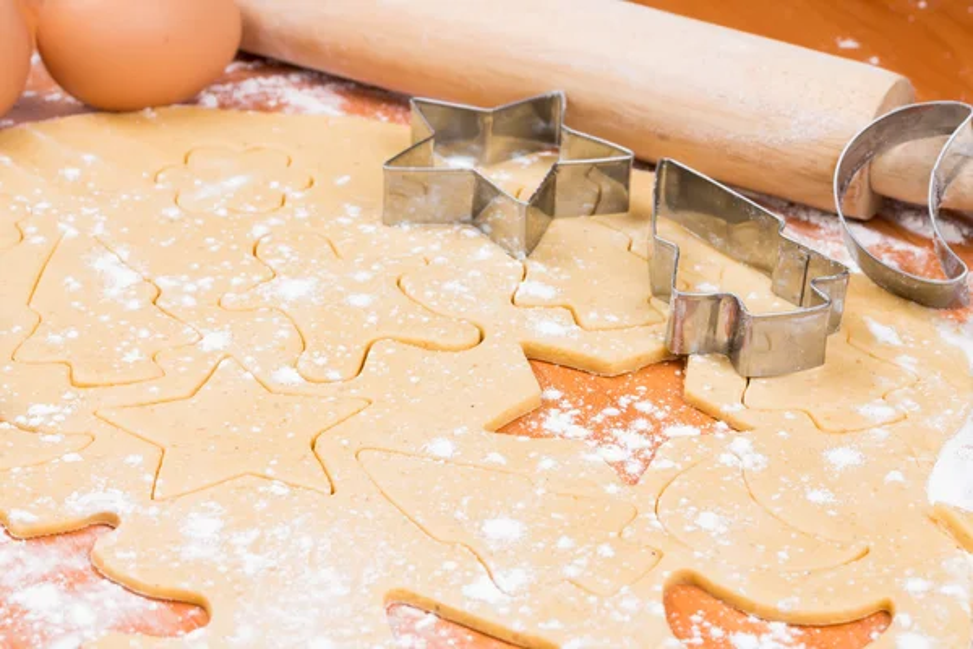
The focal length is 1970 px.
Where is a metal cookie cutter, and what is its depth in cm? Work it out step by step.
Position in the image: (490, 145)
Opposite edges: (386, 167), (630, 171)
Span in the image = sqrt((630 - 386)^2 + (171 - 167)^2) = 244 px
Actual span ≈ 6.0 cm
Distance = focal length * actual span / span in the image = 1970 * 6.0 / 244 = 48.4 cm
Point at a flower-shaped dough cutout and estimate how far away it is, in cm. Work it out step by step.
Position in the image: (234, 180)
Opposite edges: (156, 182), (312, 179)
Span in the image = sqrt((312 - 156)^2 + (182 - 179)^2) = 156 px
Actual span ≈ 3.9 cm
Distance = focal length * actual span / span in the image = 1970 * 3.9 / 156 = 49.2 cm
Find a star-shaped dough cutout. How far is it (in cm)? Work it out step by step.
Position in the image: (235, 434)
Opposite edges: (102, 417), (365, 404)
Span in the image = sqrt((365 - 102)^2 + (417 - 404)^2) = 263 px
Actual span ≈ 5.4 cm
Distance = focal length * actual span / span in the image = 1970 * 5.4 / 263 = 40.4 cm
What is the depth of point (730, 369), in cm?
43.1
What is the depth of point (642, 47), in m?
0.518
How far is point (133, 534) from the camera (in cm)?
37.9
